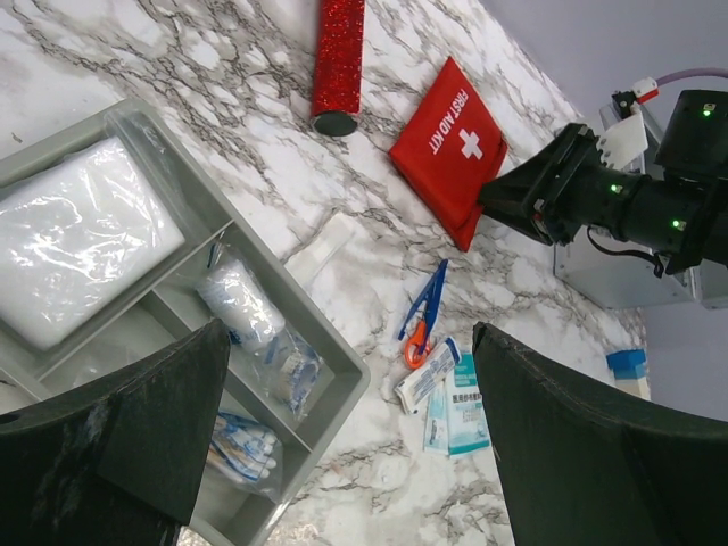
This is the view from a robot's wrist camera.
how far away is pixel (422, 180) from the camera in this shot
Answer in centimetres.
42.6
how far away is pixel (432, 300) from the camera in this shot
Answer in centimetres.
42.6
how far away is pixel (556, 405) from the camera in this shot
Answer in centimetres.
8.3
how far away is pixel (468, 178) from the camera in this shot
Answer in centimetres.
46.4
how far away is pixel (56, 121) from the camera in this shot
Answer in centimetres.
25.4
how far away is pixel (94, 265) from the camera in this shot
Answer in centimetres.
22.8
